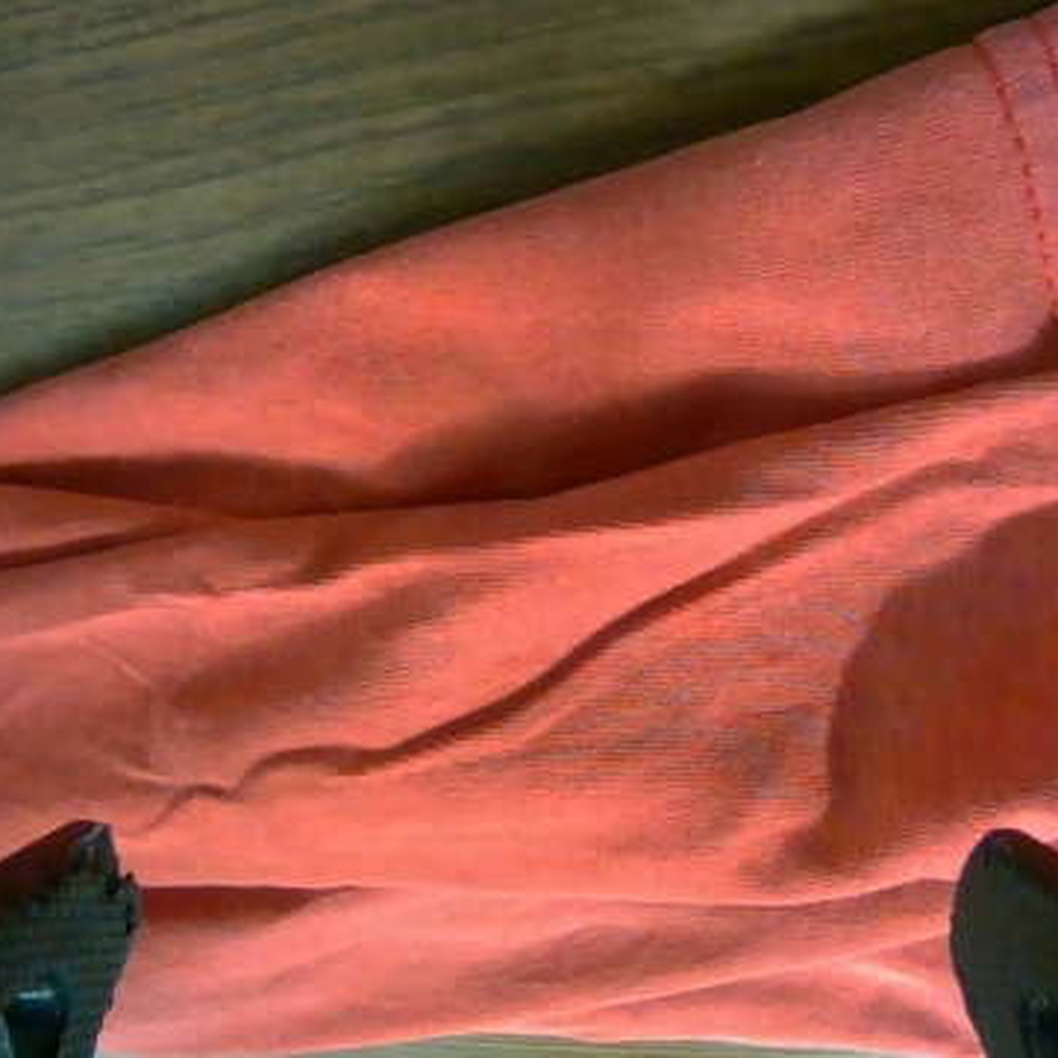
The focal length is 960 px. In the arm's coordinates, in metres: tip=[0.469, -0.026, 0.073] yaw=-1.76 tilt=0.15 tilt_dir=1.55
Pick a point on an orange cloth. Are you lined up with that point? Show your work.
Orange cloth: at (618, 571)
Spot straight below the gripper: (598, 594)
Offset right in the picture: about 0.002 m
Offset up in the picture: about 0.004 m
Picture right, in the arm's axes = (cos(yaw), sin(yaw)) = (cos(-1.76), sin(-1.76)) = (-0.188, -0.982)
Picture up, in the arm's axes = (-sin(yaw), cos(yaw)) = (0.982, -0.188)
Move = offset right * picture right + offset up * picture up = 0.002 * (-0.188, -0.982) + 0.004 * (0.982, -0.188) = (0.004, -0.003) m
New position = tip + move = (0.469, -0.026) + (0.004, -0.003) = (0.473, -0.029) m
Length of the move = sqrt(0.004^2 + (-0.003)^2) = 0.005 m
Lined up (within 0.02 m)? 0.005 < 0.02, so yes
